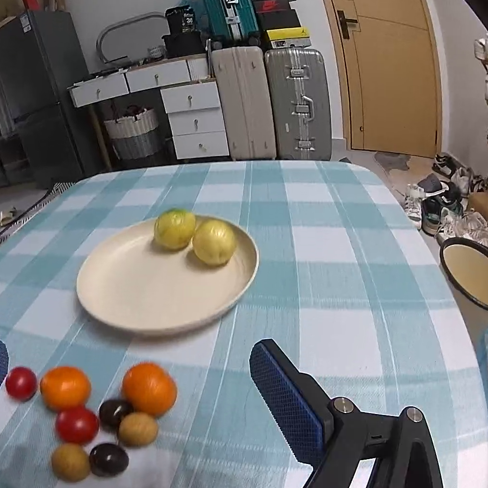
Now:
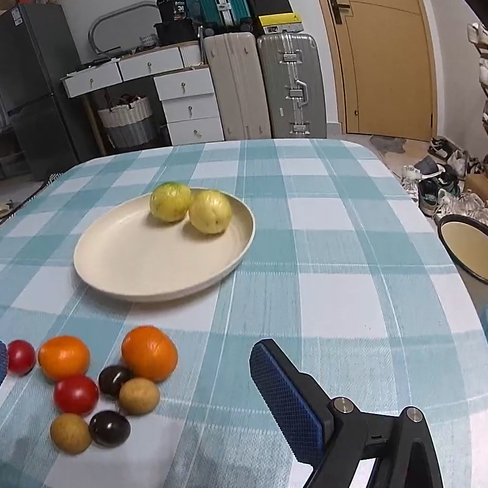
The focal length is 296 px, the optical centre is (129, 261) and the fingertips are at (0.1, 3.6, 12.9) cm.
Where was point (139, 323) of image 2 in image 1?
[139, 356]
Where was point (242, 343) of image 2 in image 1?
[241, 378]
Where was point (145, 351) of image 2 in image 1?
[146, 388]
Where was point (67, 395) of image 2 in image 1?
[68, 426]
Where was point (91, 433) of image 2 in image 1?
[91, 463]
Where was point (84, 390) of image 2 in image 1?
[85, 421]
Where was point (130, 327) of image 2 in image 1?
[132, 362]
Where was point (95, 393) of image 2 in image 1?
[95, 425]
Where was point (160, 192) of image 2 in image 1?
[164, 220]
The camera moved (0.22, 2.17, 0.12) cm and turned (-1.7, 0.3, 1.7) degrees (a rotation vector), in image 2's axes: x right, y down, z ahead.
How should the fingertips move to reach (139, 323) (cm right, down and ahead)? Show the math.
Match in image 1: (139, 356)
Lens distortion: too large to triangulate
Depth by eye ≈ 26.7 cm
Right of the camera = (x − centre x) × depth ÷ focal length = (139 − 129) × 26.7 ÷ 296 = 0.9 cm
Down from the camera = (y − centre y) × depth ÷ focal length = (323 − 261) × 26.7 ÷ 296 = 5.6 cm
From the fingertips = (right, down, depth) − fingertips = (0.9, 5.6, 26.7) − (0.1, 3.6, 12.9) = (0.8, 2.0, 13.8) cm
Between the fingers? no
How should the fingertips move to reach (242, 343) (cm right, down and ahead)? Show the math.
Match in image 1: (241, 378)
Lens distortion: too large to triangulate
Depth by eye ≈ 21.6 cm
Right of the camera ≈ 9.0 cm
Down from the camera ≈ 6.5 cm
From the fingertips = (right, down, depth) − fingertips = (9.0, 6.5, 21.6) − (0.1, 3.6, 12.9) = (8.9, 2.9, 8.7) cm
Between the fingers? no
